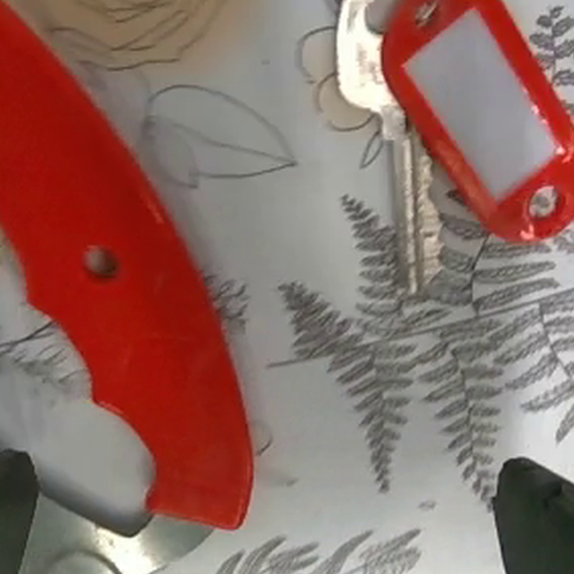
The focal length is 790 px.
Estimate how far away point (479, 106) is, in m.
0.132
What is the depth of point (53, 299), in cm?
14.2
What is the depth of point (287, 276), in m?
0.145
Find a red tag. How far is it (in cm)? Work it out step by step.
Position in the image: (461, 67)
Edge pixels: (427, 146), (545, 75)
Apparent size = √((545 - 427)² + (146 - 75)²) = 138 px
Physical size ≈ 2.2 cm
Depth = focal length · physical size / apparent size = 790 · 2.2 / 138 = 12.6 cm
